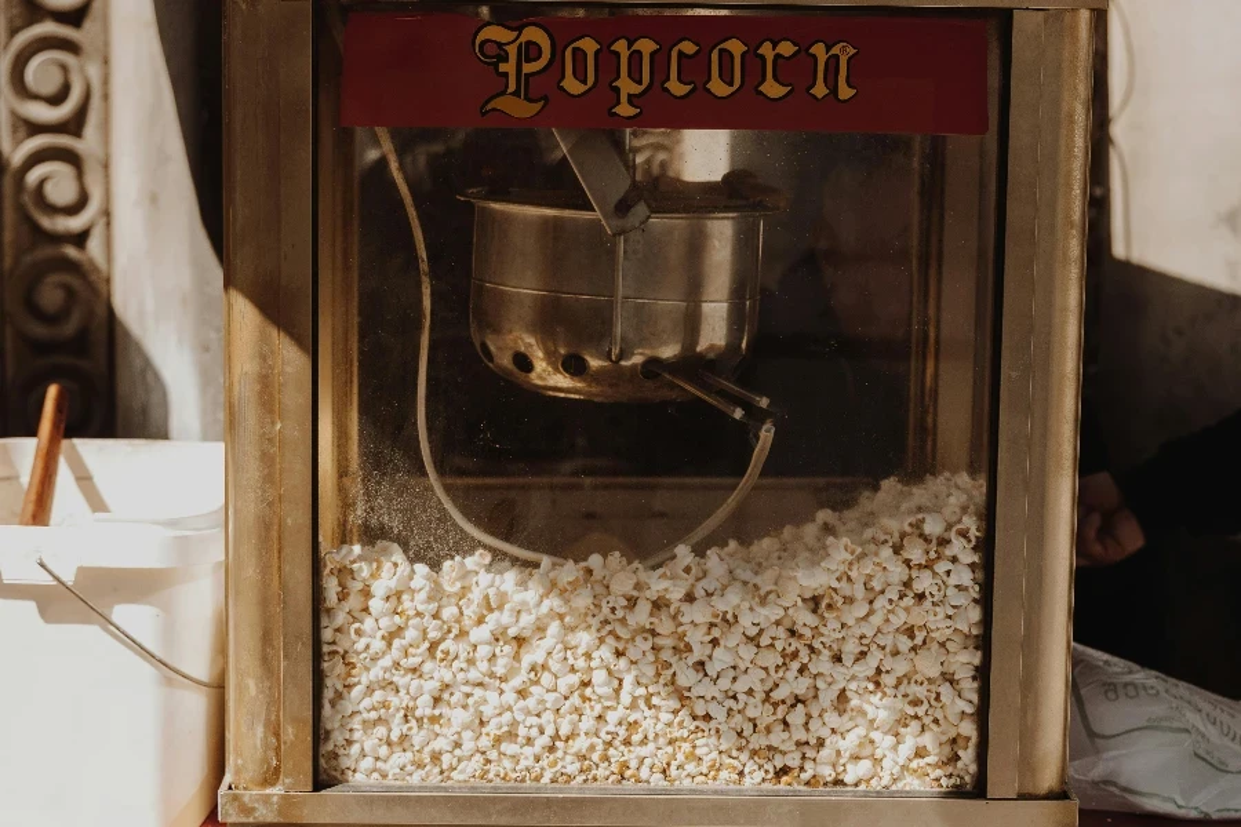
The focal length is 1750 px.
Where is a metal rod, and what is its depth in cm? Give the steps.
Pixel: (123, 631)
Opposite edges: (35, 561), (222, 688)
Size in pixels = sqrt((222 - 35)**2 + (688 - 561)**2) = 226 px
Actual size ~ 15.1 cm
Distance = focal length * actual size / size in pixels = 1750 * 15.1 / 226 = 116.9 cm
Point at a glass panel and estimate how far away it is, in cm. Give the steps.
Pixel: (657, 463)
Opposite edges: (381, 778), (993, 66)
Size in pixels = sqrt((993 - 381)**2 + (778 - 66)**2) = 939 px
Actual size ~ 60.6 cm
Distance = focal length * actual size / size in pixels = 1750 * 60.6 / 939 = 112.9 cm
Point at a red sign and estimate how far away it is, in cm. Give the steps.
Pixel: (666, 73)
Opposite edges: (346, 68), (986, 73)
Size in pixels = sqrt((986 - 346)**2 + (73 - 68)**2) = 640 px
Actual size ~ 39.7 cm
Distance = focal length * actual size / size in pixels = 1750 * 39.7 / 640 = 108.6 cm
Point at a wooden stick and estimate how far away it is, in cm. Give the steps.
Pixel: (46, 458)
Opposite edges: (35, 524), (58, 385)
Size in pixels = sqrt((58 - 35)**2 + (524 - 385)**2) = 141 px
Actual size ~ 10.7 cm
Distance = focal length * actual size / size in pixels = 1750 * 10.7 / 141 = 132.8 cm
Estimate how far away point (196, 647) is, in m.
1.212
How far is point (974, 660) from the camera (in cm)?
114.1
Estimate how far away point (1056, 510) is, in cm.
112.0
